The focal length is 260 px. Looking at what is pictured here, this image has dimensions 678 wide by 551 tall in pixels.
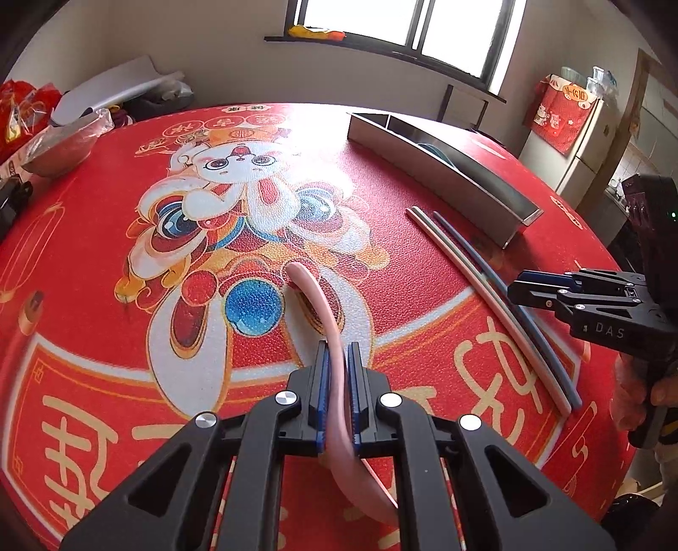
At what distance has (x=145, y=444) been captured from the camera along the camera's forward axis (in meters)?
0.08

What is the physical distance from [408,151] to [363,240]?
6.23 inches

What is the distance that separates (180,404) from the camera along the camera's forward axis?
3.96 inches

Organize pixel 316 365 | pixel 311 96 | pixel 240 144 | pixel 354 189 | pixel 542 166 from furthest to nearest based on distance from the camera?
1. pixel 542 166
2. pixel 311 96
3. pixel 240 144
4. pixel 354 189
5. pixel 316 365

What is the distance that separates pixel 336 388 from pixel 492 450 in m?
0.06

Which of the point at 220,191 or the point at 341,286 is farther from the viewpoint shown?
the point at 220,191

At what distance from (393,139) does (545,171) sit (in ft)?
6.00

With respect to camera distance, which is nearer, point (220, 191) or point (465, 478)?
point (465, 478)

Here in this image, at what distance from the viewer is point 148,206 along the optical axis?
7.40 inches

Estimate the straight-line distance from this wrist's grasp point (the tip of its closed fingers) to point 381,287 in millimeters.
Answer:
58

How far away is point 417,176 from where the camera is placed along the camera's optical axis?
0.28 m

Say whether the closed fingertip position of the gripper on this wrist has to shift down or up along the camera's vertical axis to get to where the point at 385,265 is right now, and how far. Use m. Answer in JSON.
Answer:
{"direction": "up", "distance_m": 0.047}

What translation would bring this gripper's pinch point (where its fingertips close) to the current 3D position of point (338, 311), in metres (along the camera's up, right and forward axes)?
(0.018, 0.001, 0.022)

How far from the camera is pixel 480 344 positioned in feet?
0.50

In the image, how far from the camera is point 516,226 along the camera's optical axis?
0.665 ft

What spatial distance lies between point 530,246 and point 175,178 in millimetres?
412

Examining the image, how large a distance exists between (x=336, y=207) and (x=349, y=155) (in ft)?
0.41

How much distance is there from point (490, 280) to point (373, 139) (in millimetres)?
237

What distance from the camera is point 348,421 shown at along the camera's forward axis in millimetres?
87

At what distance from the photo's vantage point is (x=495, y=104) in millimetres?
1233

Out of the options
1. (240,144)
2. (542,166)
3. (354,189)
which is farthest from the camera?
(542,166)

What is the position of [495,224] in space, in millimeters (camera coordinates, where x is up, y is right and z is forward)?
(58, 159, 223)

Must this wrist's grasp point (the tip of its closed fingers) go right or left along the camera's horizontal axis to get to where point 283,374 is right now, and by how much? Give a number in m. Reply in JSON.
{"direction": "left", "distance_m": 0.027}

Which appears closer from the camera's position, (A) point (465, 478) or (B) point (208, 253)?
(A) point (465, 478)

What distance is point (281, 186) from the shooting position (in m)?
0.23

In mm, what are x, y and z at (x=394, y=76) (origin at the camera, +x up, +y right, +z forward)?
(1078, 301, 1027)

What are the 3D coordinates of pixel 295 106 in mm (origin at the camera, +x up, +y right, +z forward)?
(371, -87, 456)
